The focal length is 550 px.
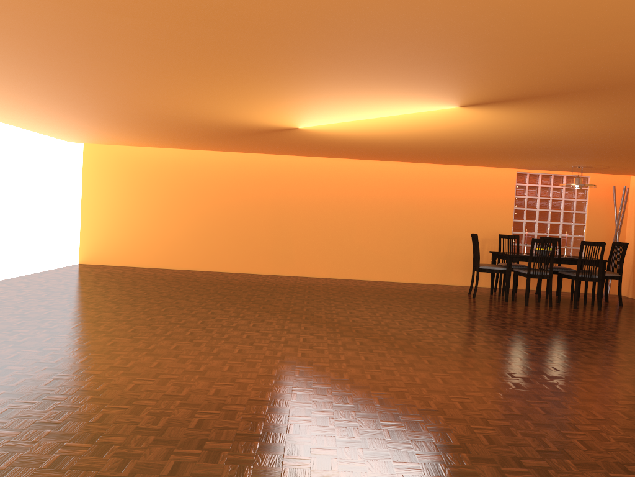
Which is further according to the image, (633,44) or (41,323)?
(41,323)

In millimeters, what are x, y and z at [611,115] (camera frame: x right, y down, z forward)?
(1982, -831, 3712)

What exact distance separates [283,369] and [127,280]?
3.98 meters

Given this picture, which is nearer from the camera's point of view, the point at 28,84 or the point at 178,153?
the point at 28,84

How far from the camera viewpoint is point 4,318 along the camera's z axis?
419 centimetres

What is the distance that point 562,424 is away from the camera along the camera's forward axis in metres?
2.63

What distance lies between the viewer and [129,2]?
2144 millimetres

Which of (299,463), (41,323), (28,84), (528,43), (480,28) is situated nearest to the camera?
(299,463)

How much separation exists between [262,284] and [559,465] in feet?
16.8

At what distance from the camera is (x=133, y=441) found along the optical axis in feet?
7.11

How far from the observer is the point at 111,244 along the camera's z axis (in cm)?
806

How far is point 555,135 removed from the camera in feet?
15.3

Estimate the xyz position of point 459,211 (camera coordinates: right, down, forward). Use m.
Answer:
(2.07, -0.39, 8.05)

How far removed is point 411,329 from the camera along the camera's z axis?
15.4ft

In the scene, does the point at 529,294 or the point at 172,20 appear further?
the point at 529,294

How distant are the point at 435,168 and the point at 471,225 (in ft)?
3.27

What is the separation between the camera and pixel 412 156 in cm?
688

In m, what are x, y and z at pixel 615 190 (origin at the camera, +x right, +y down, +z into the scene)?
(4.23, -0.68, 7.81)

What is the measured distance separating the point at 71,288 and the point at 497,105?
4.58m

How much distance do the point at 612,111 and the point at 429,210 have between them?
4481 mm

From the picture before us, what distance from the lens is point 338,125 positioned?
4815 millimetres

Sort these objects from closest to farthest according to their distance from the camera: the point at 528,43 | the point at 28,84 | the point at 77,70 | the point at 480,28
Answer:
the point at 480,28, the point at 528,43, the point at 77,70, the point at 28,84

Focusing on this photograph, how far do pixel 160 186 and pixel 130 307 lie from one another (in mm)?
3413
